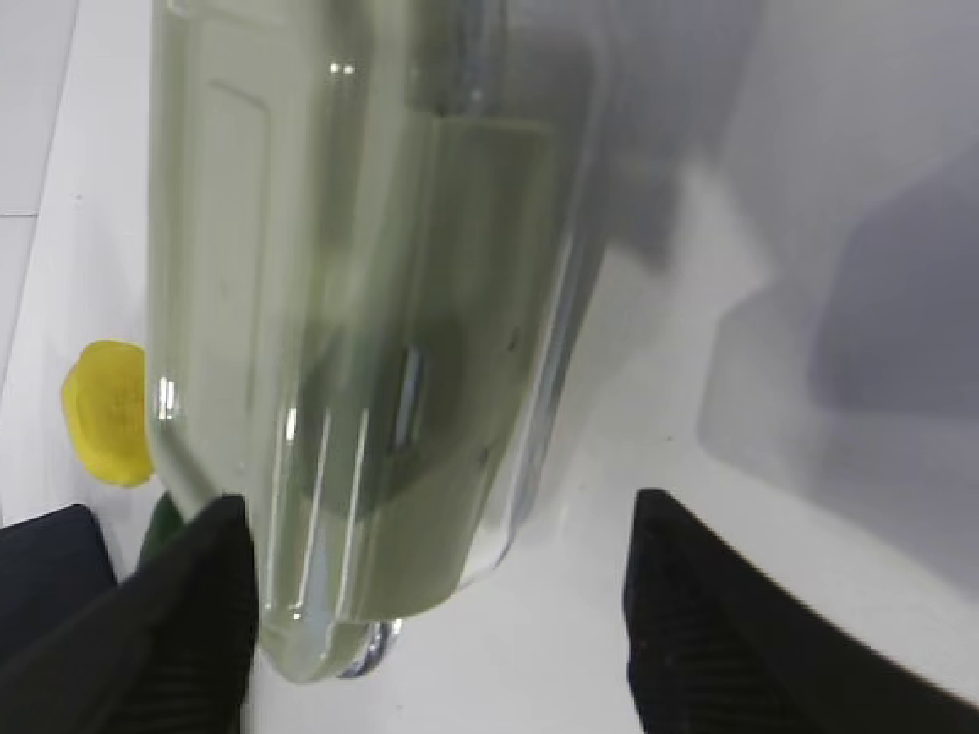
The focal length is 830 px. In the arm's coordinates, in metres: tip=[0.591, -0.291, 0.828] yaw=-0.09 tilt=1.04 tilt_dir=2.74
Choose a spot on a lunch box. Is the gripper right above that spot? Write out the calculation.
Lunch box: at (355, 323)
Going straight down, the gripper lands at: (675, 492)
Gap right in the picture ≈ -0.011 m
Gap up in the picture ≈ 0.032 m
Picture right, in the arm's axes = (cos(yaw), sin(yaw)) = (cos(-0.09), sin(-0.09)) = (0.996, -0.090)
Picture up, in the arm's axes = (-sin(yaw), cos(yaw)) = (0.090, 0.996)
Move = gap right * picture right + gap up * picture up = -0.011 * (0.996, -0.090) + 0.032 * (0.090, 0.996) = (-0.008, 0.033) m
Target = tip + move = (0.591, -0.291) + (-0.008, 0.033) = (0.583, -0.258) m
Distance to move = sqrt((-0.008)^2 + 0.033^2) = 0.034 m
Lined up (within 0.02 m)? 0.034 >= 0.02, so no
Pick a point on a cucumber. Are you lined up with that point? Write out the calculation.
Cucumber: at (159, 526)
Going straight down, the gripper lands at: (675, 492)
Gap right in the picture ≈ -0.219 m
Gap up in the picture ≈ -0.065 m
Picture right, in the arm's axes = (cos(yaw), sin(yaw)) = (cos(-0.09), sin(-0.09)) = (0.996, -0.090)
Picture up, in the arm's axes = (-sin(yaw), cos(yaw)) = (0.090, 0.996)
Move = gap right * picture right + gap up * picture up = -0.219 * (0.996, -0.090) + (-0.065) * (0.090, 0.996) = (-0.224, -0.045) m
Target = tip + move = (0.591, -0.291) + (-0.224, -0.045) = (0.367, -0.336) m
Distance to move = sqrt((-0.224)^2 + (-0.045)^2) = 0.228 m
Lined up (within 0.02 m)? 0.228 >= 0.02, so no
